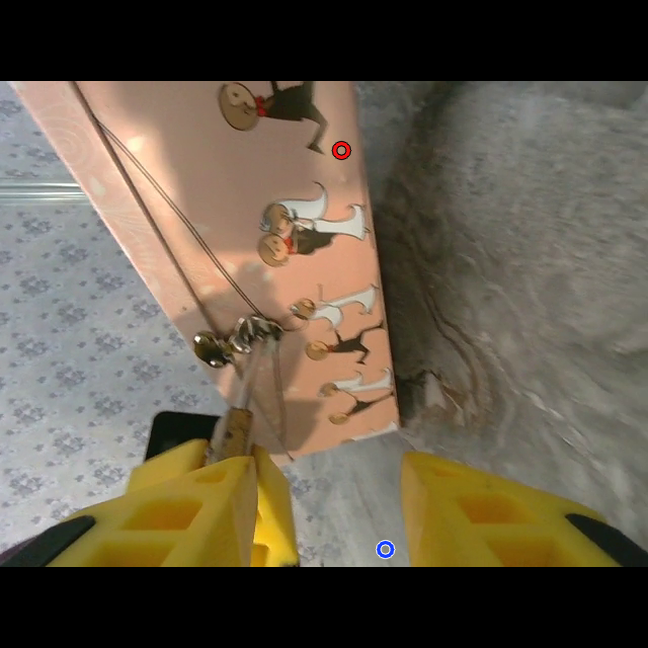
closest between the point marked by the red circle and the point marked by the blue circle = point marked by the red circle
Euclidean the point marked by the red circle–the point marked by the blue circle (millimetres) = 291
